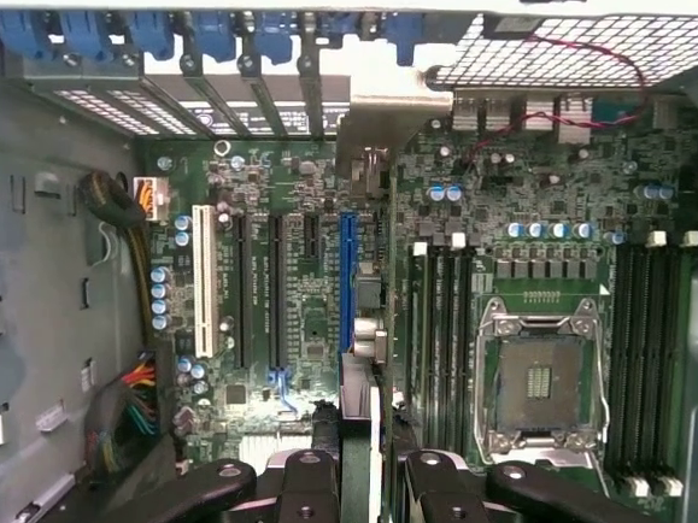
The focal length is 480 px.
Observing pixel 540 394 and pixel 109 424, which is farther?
pixel 540 394

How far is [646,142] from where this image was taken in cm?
28.0

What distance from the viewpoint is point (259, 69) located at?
166 mm

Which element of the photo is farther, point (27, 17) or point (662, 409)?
point (662, 409)

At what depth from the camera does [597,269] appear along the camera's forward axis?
0.28 m

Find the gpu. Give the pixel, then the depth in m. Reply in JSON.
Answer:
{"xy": [361, 410], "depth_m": 0.130}

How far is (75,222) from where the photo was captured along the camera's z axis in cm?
20.9

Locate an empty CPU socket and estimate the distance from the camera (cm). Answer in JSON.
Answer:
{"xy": [546, 372], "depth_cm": 28.5}

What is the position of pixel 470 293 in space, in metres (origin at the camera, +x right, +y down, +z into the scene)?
(0.071, 0.019, 0.277)

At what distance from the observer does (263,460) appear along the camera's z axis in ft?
0.91

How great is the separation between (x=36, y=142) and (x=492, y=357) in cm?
25.2

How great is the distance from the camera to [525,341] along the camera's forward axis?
28.3cm

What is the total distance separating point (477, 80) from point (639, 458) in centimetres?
24.4

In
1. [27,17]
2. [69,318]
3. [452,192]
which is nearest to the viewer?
[27,17]

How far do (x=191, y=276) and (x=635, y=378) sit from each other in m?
0.27

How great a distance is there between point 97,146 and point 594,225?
10.82 inches

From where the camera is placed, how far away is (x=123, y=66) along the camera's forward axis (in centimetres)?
16.3

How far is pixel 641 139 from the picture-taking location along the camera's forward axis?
0.919 feet

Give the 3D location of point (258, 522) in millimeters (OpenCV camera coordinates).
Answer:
(-18, 52, 92)
